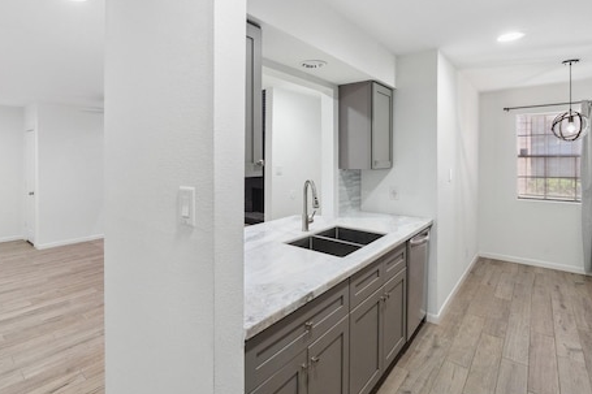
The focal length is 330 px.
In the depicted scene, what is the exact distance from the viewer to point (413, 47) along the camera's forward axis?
300 centimetres

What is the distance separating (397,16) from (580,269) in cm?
441

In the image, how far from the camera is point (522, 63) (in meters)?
3.67

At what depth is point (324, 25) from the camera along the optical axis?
2076 mm

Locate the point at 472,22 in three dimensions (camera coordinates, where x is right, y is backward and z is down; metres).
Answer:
(1.28, -2.52, -1.30)

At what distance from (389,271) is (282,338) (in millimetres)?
1202

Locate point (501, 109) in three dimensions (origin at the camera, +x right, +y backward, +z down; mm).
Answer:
(2877, -5069, -1281)

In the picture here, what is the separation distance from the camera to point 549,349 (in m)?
3.02

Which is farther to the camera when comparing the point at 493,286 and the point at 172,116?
the point at 493,286

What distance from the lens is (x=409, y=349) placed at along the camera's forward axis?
9.33 ft

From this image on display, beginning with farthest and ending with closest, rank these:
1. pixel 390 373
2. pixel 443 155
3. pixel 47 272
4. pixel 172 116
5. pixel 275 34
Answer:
pixel 47 272, pixel 443 155, pixel 390 373, pixel 275 34, pixel 172 116

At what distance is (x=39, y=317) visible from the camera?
296 cm

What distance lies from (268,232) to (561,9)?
8.20ft

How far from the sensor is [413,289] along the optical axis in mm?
2779

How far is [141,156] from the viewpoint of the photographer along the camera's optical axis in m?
1.17

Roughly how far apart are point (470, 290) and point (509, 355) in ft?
4.27

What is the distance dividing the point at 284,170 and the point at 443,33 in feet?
8.20

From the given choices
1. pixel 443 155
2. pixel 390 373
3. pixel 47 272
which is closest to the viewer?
pixel 390 373

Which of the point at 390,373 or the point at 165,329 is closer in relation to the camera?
the point at 165,329

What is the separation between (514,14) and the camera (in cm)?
241

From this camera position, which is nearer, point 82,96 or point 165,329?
point 165,329

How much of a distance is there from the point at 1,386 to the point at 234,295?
2.27m

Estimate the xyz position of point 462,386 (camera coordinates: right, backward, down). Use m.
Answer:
(1.05, -2.45, 1.21)
